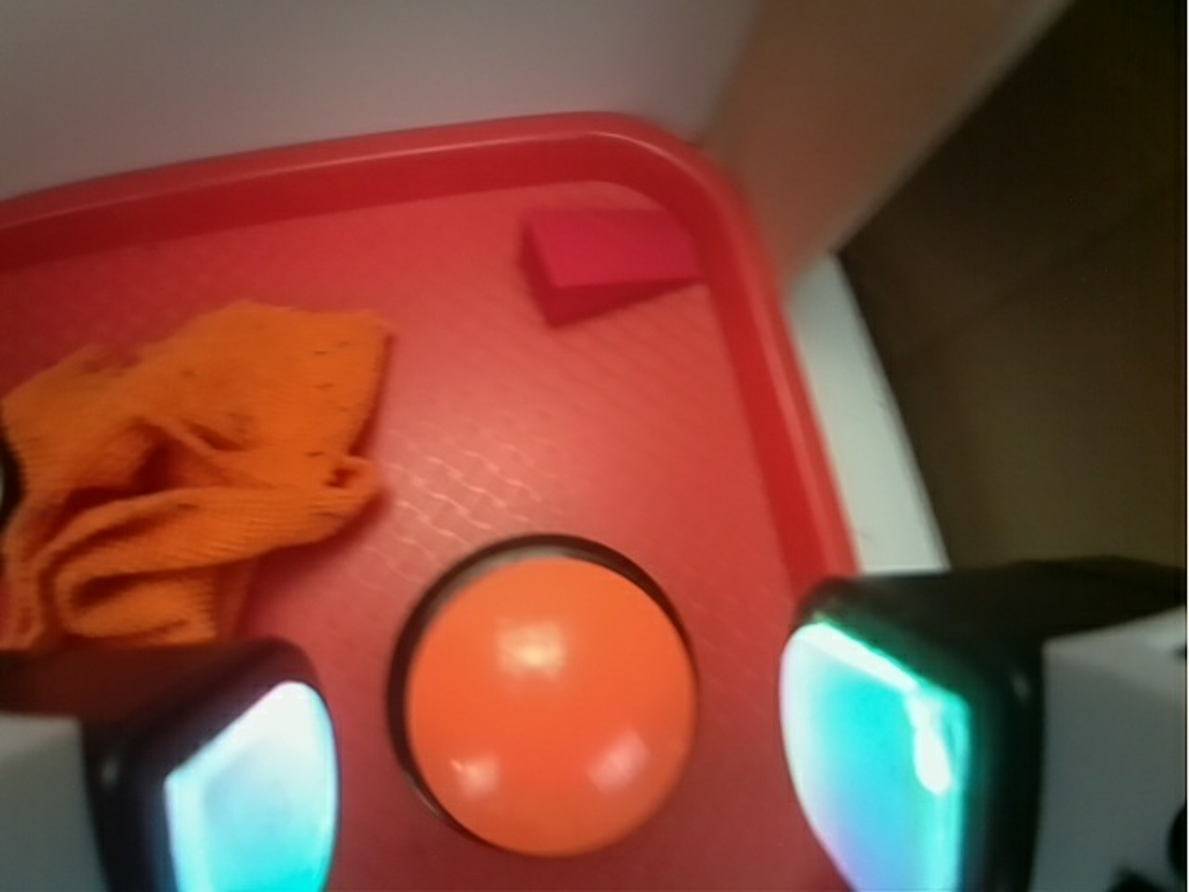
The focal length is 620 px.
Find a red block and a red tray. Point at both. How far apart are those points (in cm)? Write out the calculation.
Red block: pixel (597, 261), depth ≈ 19.6 cm
Red tray: pixel (645, 428), depth ≈ 20.3 cm
Gap across the image ≈ 5.6 cm
Depth gap = 20.3 − 19.6 = 0.7 cm
Total distance = √(gap across the image² + depth gap²) = √(5.6² + 0.7²) = 5.6 cm
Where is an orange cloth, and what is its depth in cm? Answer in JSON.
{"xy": [192, 456], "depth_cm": 13.9}
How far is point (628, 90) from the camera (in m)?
0.203
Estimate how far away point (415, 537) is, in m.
0.184
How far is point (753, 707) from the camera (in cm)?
18.6
